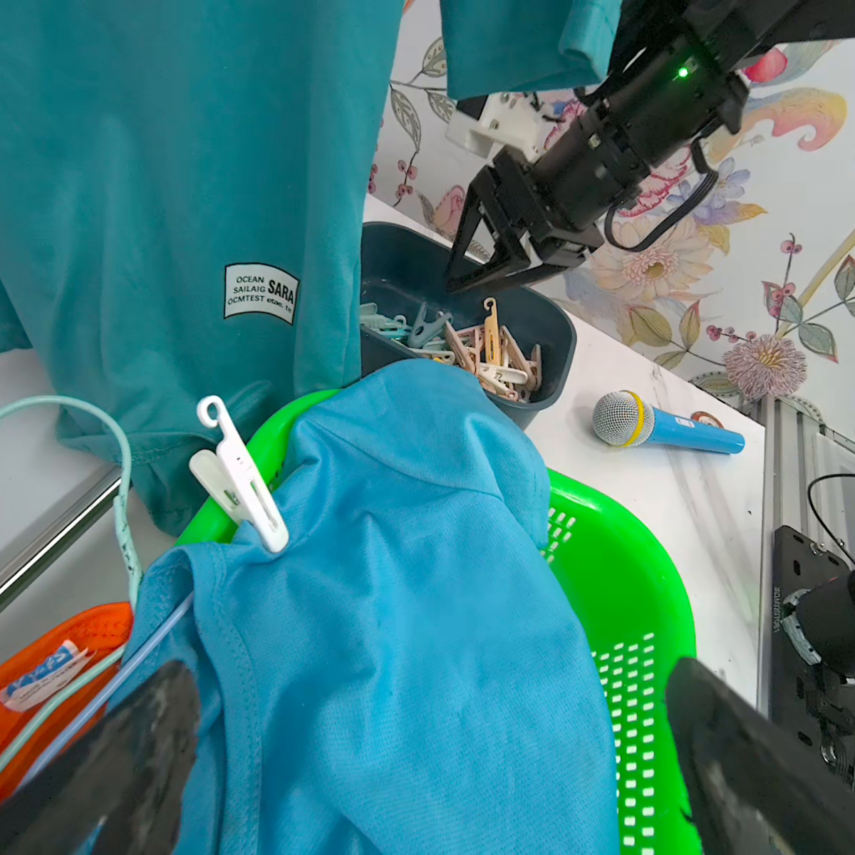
Operator: What would the camera-frame (x right, y down, z forward) coordinates of the white clothespin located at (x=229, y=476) be, in centimetres, if you shifted the origin to the gripper's fingertips?
Robot: [-9.4, -2.5, 12.4]
